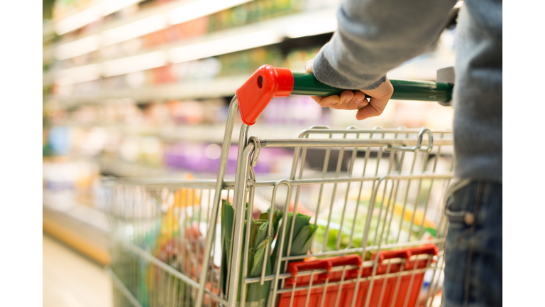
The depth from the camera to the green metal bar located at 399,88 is 81 centimetres.
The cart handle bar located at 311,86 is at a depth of 72 centimetres.
